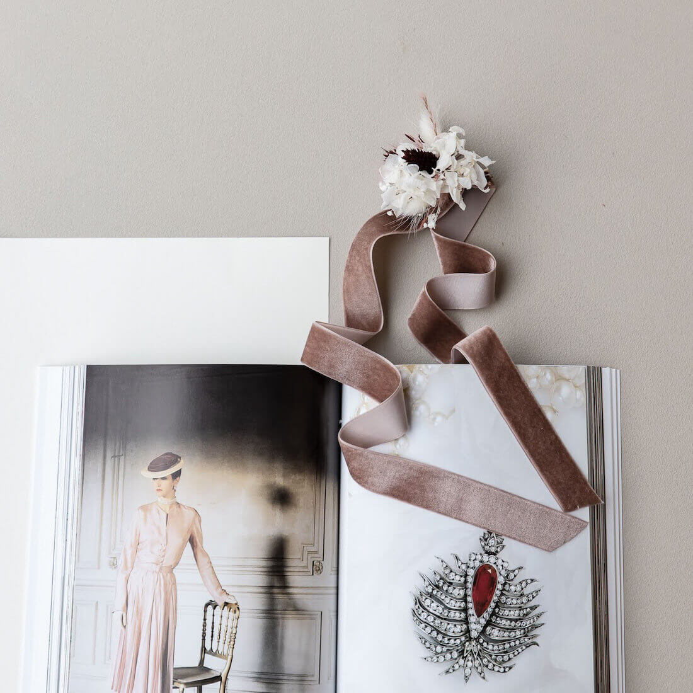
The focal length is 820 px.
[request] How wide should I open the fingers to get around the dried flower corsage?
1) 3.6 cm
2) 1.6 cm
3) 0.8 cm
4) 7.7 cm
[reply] 4) 7.7 cm
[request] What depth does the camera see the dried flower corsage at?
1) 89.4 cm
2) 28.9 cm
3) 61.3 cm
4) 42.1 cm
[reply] 3) 61.3 cm
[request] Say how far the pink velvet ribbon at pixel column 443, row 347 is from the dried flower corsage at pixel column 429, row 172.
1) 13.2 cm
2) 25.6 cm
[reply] 1) 13.2 cm
